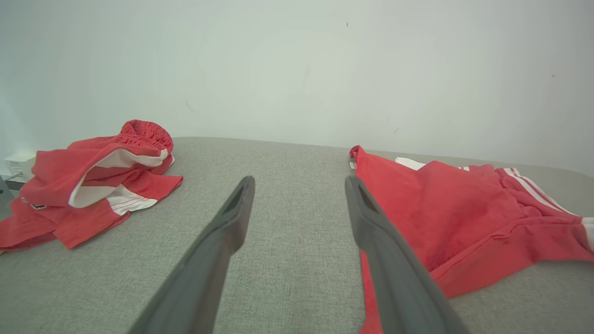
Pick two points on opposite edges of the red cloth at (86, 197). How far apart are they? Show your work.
Actual size ≈ 9.2 cm
Opposite edges: (69, 146), (98, 233)
Apparent size = √((98 − 69)² + (233 − 146)²) = 92 px
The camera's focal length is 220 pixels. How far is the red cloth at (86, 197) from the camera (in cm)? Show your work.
Depth = focal length × actual size / apparent size = 220 × 9.2 / 92 = 22.0 cm
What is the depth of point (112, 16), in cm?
49.9
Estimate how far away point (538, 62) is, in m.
0.522
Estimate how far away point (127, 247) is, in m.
0.218
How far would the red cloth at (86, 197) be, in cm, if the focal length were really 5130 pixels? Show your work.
Depth = focal length × actual size / apparent size = 5130 × 9.2 / 92 = 513.0 cm
